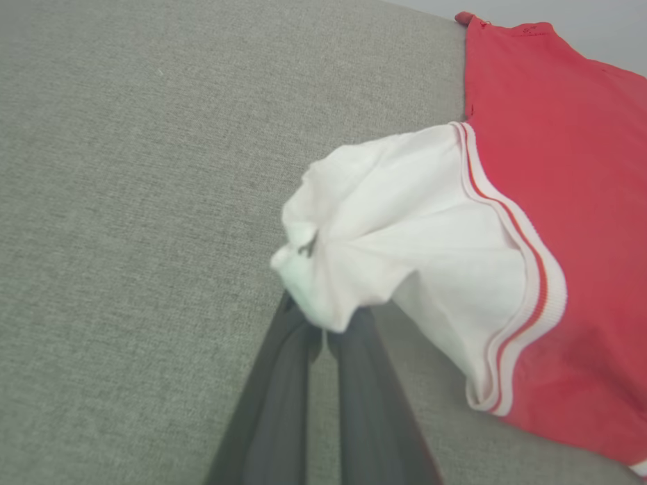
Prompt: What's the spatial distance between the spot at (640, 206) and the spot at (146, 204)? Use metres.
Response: 0.307 m

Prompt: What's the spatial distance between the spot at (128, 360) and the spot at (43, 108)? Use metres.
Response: 0.154 m

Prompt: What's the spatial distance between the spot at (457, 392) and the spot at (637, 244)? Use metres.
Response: 0.160 m

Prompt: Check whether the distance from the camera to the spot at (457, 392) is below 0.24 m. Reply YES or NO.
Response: YES

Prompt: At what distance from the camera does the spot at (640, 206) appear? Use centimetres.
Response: 21.6 cm

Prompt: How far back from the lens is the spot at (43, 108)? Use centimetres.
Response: 18.8 cm

